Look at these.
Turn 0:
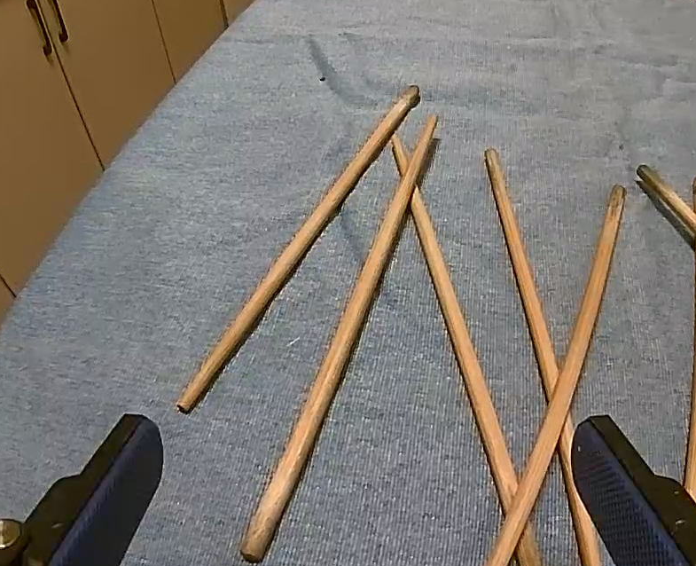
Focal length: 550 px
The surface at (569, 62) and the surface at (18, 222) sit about 98.3cm from each other.
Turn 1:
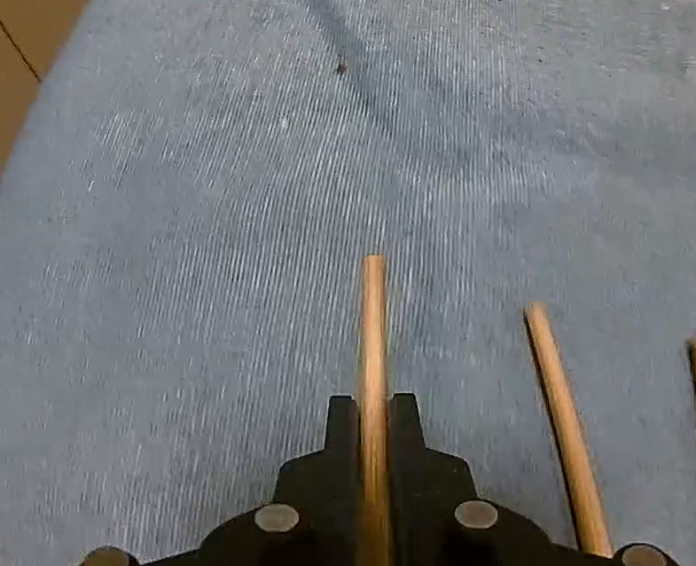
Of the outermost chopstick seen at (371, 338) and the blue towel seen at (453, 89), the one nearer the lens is the outermost chopstick.
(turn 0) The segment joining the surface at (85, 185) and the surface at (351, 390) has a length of 111.3cm.
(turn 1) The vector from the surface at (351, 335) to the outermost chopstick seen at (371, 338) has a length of 0.8cm.
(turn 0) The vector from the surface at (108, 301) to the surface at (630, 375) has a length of 22.7cm.
